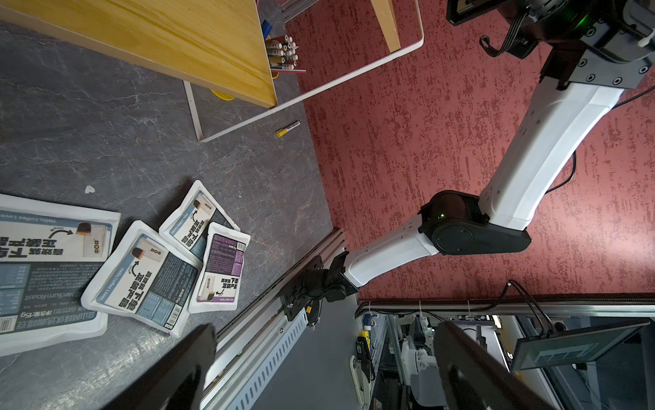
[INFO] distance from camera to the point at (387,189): 77.5cm
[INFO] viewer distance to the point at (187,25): 21.4cm
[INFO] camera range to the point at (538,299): 65.7cm
